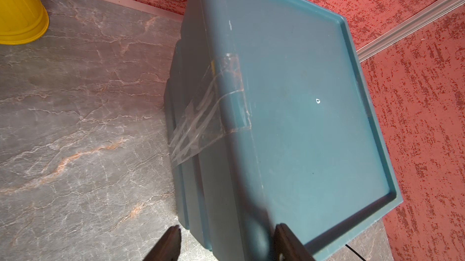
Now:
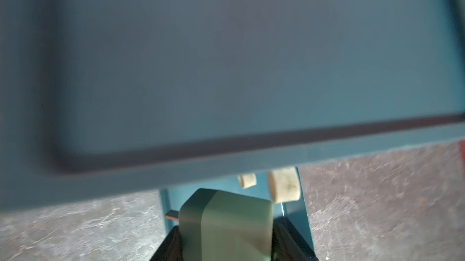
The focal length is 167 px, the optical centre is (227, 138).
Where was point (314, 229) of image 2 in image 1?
hidden
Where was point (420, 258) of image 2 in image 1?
[357, 243]
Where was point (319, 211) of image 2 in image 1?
hidden
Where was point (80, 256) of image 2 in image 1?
out of view
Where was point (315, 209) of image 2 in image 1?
hidden
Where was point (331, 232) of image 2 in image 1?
hidden
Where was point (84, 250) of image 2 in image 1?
out of view
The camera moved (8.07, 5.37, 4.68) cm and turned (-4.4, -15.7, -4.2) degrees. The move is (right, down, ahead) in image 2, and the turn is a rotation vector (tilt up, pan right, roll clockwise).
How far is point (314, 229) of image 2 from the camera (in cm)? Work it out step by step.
Match in image 1: hidden, so can't triangulate
Estimated depth ≈ 29.0 cm
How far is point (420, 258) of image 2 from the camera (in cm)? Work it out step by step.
Match in image 1: (357, 243)
Lens distortion: small, but non-square pixels can throw off triangulation
Estimated depth ≈ 33.0 cm
